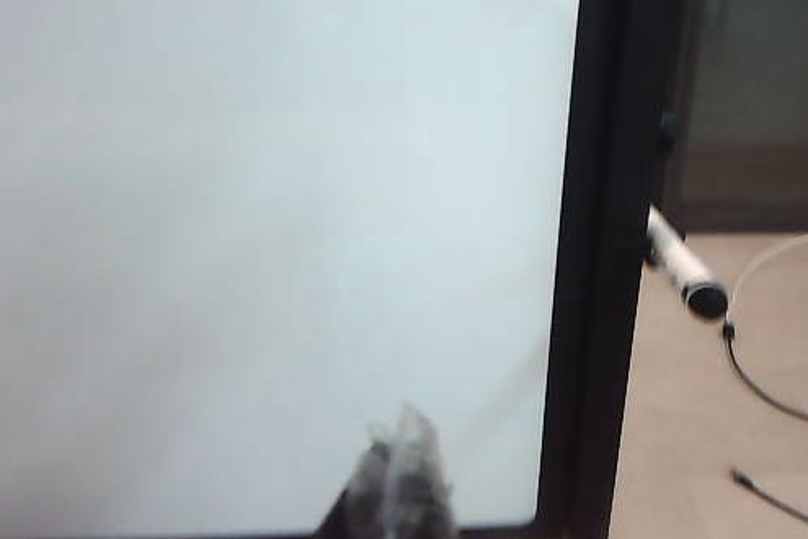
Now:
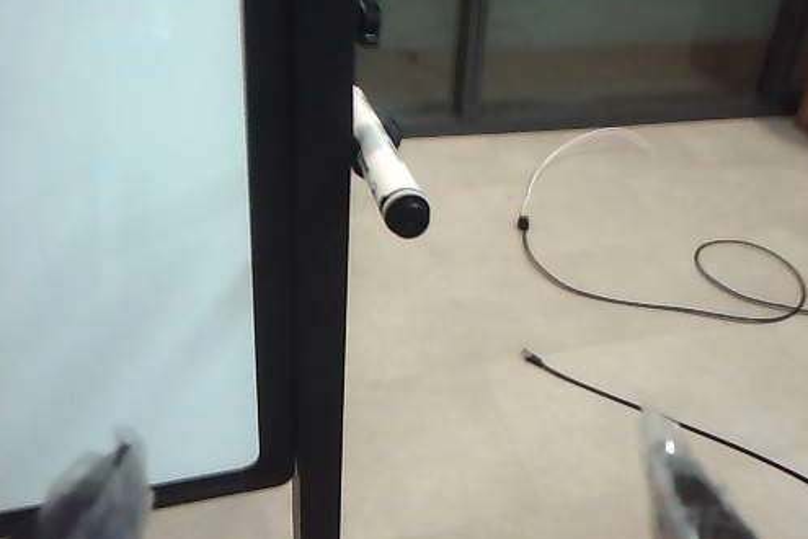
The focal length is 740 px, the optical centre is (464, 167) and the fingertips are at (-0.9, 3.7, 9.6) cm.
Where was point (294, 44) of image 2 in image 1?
[608, 160]
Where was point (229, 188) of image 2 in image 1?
[537, 274]
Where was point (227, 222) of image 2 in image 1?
[529, 302]
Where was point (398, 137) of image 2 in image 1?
[682, 236]
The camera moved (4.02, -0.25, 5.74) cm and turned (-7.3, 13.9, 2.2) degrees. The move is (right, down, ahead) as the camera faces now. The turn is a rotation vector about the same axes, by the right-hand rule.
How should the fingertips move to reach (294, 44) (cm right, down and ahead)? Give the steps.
Match in image 1: (608, 160)
Lens distortion: small
Without the rotation = (608, 160) rotated by (7.3, -13.9, -2.2) degrees = (425, 64)
Disparity in x = 425 − 294 = 131 px
Pixels from centre = 425 − 464 = -39 px
Depth = (focal length × move right − pixels from centre × move ahead) / disparity = (740 × 4.02 − (-39) × 5.74) / 131 = (2974.8 − (-223.86)) / 131 = 3198.66 / 131 = 24.4 cm
Right of the camera = (x − centre x) × depth / focal length = (294 − 464) × 24.4 / 740 = -5.6 cm
Down from the camera = (y − centre y) × depth / focal length = (44 − 167) × 24.4 / 740 = -4.1 cm
From the fingertips = (right, down, depth) − fingertips = (-5.6, -4.1, 24.4) − (-0.9, 3.7, 9.6) = (-4.7, -7.8, 14.8) cm
Is that point where the fingertips would close? no
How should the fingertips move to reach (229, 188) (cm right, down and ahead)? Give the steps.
Match in image 1: (537, 274)
Lens distortion: small
Without the rotation = (537, 274) rotated by (7.3, -13.9, -2.2) degrees = (359, 179)
Disparity in x = 359 − 229 = 130 px
Pixels from centre = 359 − 464 = -105 px
Depth = (focal length × move right − pixels from centre × move ahead) / disparity = (740 × 4.02 − (-105) × 5.74) / 130 = (2974.8 − (-602.7)) / 130 = 3577.5 / 130 = 27.5 cm
Right of the camera = (x − centre x) × depth / focal length = (229 − 464) × 27.5 / 740 = -8.7 cm
Down from the camera = (y − centre y) × depth / focal length = (188 − 167) × 27.5 / 740 = 0.8 cm
From the fingertips = (right, down, depth) − fingertips = (-8.7, 0.8, 27.5) − (-0.9, 3.7, 9.6) = (-7.8, -2.9, 17.9) cm
Is that point where the fingertips would close? no
